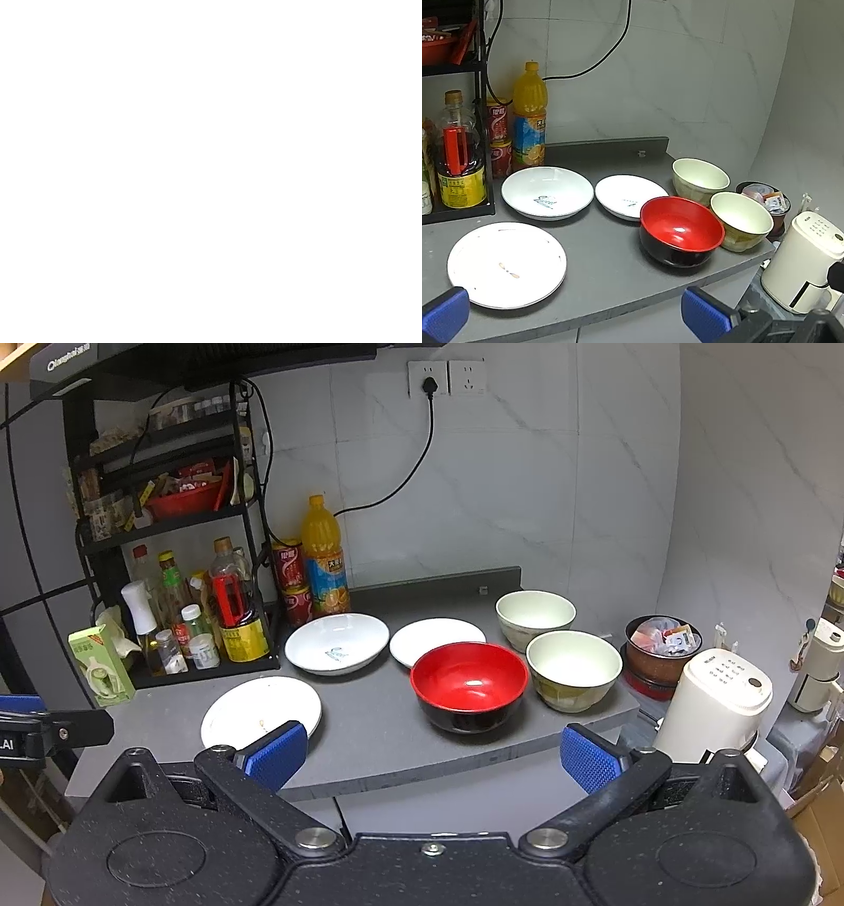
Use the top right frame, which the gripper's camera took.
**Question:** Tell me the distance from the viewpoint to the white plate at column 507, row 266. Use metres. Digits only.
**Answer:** 0.501

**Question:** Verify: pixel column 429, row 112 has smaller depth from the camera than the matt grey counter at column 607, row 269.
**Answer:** nope

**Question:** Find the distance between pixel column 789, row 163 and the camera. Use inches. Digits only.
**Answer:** 47.3

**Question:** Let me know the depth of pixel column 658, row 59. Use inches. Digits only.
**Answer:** 34.4

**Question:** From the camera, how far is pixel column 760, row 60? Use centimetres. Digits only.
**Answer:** 106.9

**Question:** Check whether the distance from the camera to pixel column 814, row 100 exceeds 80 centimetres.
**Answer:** yep

